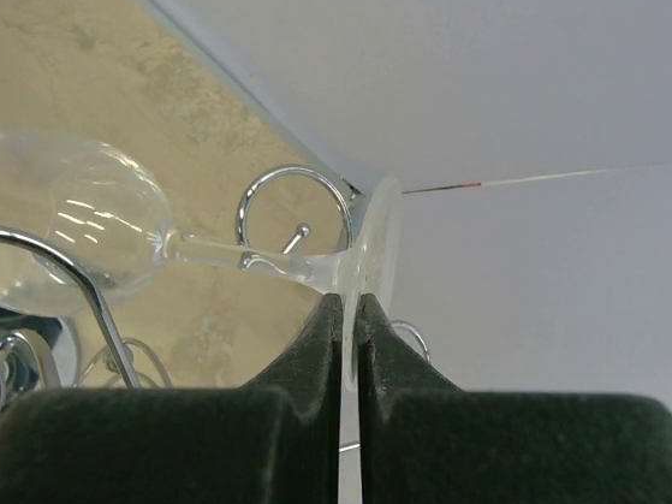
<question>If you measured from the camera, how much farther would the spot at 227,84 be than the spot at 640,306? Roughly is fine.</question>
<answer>4 inches</answer>
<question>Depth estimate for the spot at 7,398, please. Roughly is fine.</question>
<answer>15 inches</answer>
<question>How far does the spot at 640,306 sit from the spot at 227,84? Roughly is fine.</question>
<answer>20 inches</answer>
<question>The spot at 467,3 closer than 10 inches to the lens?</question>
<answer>nope</answer>
